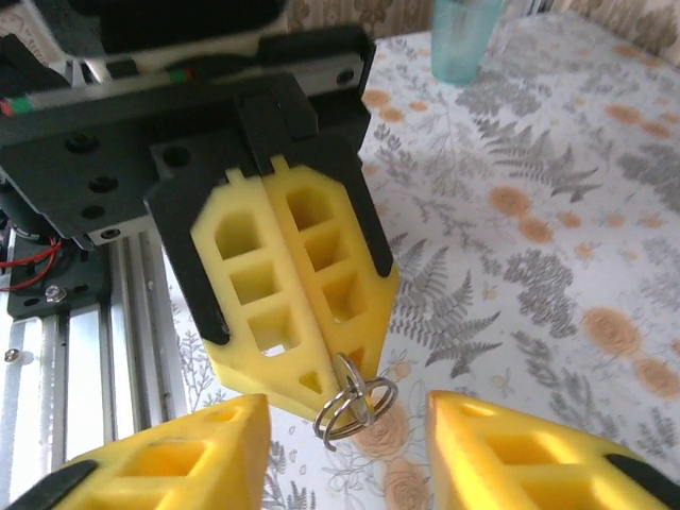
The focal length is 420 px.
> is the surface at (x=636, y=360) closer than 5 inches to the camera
Nope.
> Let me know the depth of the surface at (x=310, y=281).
Approx. 3.9 inches.
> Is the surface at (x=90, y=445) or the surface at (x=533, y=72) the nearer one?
The surface at (x=90, y=445).
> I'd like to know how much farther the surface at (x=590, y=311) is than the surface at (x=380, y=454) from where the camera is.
Approx. 2.7 inches.
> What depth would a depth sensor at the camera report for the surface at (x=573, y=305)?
Approx. 13.0 inches.
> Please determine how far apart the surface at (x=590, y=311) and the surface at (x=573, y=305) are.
Approx. 0.5 inches.
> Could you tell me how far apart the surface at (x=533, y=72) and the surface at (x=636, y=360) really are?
Approx. 16.5 inches.
